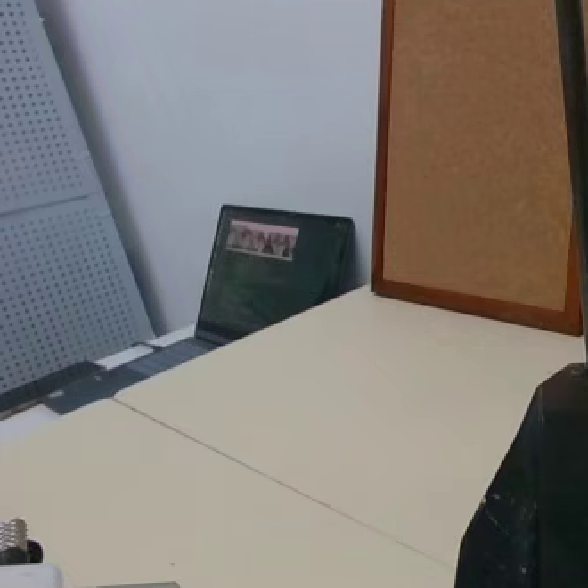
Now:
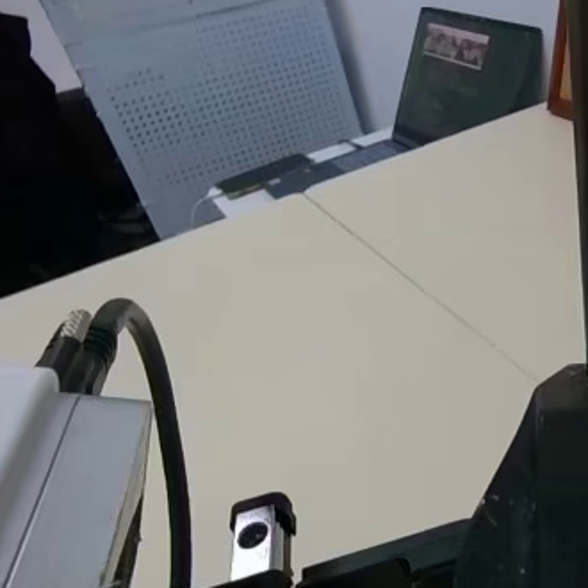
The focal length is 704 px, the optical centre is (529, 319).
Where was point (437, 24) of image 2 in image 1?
[241, 220]
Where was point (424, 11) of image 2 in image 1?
[226, 209]
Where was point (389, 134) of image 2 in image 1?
[191, 332]
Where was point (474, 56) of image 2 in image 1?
[284, 248]
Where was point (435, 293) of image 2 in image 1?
[291, 481]
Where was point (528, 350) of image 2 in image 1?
[407, 524]
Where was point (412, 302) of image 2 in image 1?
[267, 494]
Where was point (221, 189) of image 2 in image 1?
out of view
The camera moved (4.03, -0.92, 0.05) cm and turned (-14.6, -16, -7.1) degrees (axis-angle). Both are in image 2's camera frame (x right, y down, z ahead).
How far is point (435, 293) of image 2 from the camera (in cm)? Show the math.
Match in image 1: (291, 481)
Lens distortion: small
With the camera's turn undone = (291, 481) rotated by (14.6, 16, 7.1) degrees = (493, 278)
Disparity in x = 493 - 435 = 58 px
Pixels from centre = 493 - 529 = -36 px
Depth = (focal length * move right - pixels from centre * move ahead) / disparity = (704 * 4.03 - (-36) * 0.05) / 58 = (2837.12 - (-1.8)) / 58 = 2838.92 / 58 = 48.9 cm
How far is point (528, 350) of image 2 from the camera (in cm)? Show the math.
Match in image 1: (407, 524)
Lens distortion: small
With the camera's turn undone = (407, 524) rotated by (14.6, 16, 7.1) degrees = (594, 333)
Disparity in x = 594 - 528 = 66 px
Pixels from centre = 594 - 529 = 65 px
Depth = (focal length * move right - pixels from centre * move ahead) / disparity = (704 * 4.03 - 65 * 0.05) / 66 = (2837.12 - 3.25) / 66 = 2833.87 / 66 = 42.9 cm
